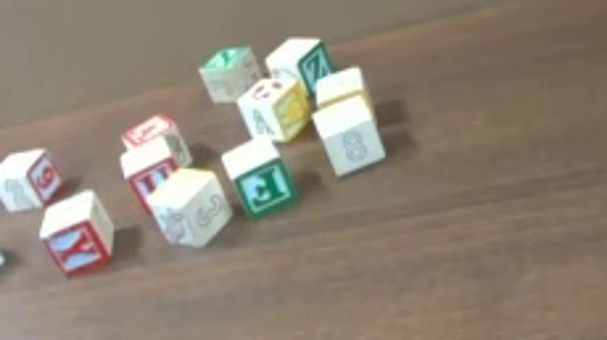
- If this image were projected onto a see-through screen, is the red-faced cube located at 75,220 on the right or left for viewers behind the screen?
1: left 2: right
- 2
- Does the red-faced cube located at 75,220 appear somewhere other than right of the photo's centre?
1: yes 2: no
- 1
